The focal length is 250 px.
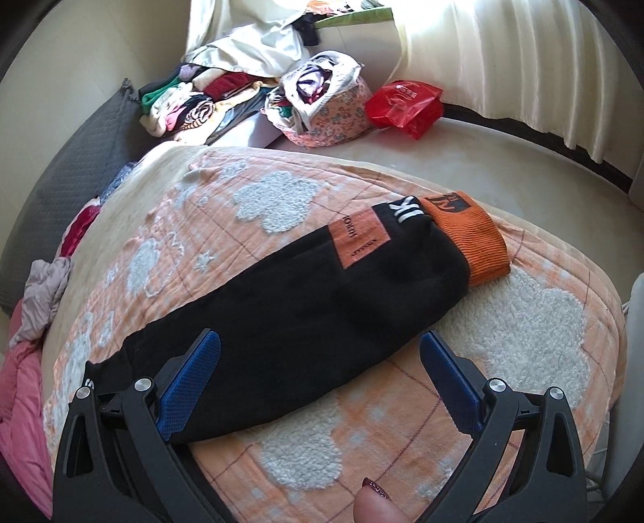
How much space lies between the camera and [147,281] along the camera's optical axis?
0.967 ft

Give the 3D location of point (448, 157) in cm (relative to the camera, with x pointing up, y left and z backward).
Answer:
(44.8, -54.4, -87.2)

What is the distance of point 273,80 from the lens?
1.227m

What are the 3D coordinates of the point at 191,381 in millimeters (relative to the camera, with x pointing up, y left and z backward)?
(-45, 49, -77)

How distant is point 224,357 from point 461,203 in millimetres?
214

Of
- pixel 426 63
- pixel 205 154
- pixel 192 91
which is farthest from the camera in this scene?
pixel 192 91

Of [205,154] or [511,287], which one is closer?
[511,287]

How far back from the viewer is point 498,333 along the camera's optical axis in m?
0.118

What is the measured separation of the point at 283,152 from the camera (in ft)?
1.188

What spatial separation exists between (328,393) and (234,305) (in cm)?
10.7

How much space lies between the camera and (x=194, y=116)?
3.517 feet

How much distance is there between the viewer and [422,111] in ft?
3.012

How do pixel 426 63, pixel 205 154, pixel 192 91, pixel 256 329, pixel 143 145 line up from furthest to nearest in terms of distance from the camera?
pixel 143 145 > pixel 192 91 > pixel 426 63 > pixel 205 154 > pixel 256 329

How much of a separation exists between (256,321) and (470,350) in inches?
5.88

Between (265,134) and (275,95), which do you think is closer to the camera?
(275,95)

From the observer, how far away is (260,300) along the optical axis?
18.9cm

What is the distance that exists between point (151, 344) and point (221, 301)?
0.353ft

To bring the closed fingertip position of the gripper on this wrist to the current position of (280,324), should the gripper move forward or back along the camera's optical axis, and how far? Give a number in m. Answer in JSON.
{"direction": "forward", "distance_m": 0.041}

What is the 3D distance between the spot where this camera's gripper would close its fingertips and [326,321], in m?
0.029

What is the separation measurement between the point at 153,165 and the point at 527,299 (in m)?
1.180

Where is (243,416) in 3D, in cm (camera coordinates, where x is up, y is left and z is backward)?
(-10.0, 5.1, -13.5)

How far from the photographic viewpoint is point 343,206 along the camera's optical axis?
0.738 ft

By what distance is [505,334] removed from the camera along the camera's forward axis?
116 millimetres

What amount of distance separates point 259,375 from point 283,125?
4.097 ft

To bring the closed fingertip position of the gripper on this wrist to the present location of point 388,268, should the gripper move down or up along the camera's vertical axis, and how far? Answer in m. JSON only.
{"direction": "up", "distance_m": 0.033}

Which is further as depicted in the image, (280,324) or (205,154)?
(205,154)

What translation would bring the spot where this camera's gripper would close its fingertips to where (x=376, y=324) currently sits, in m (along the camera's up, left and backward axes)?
(0.001, -0.032, -0.012)
